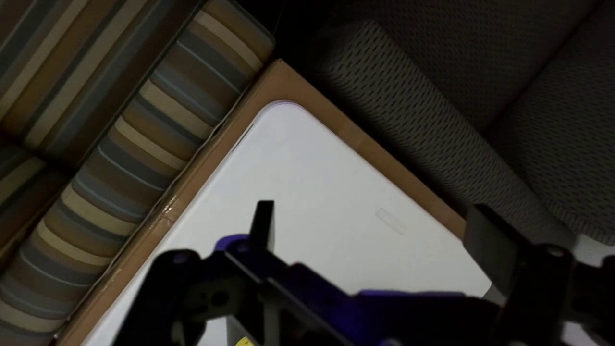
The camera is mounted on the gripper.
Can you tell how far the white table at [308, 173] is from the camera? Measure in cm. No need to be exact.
57 cm.
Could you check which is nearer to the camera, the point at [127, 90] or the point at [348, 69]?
The point at [348, 69], by the look of it.
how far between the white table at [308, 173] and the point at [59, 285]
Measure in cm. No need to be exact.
approx 42 cm
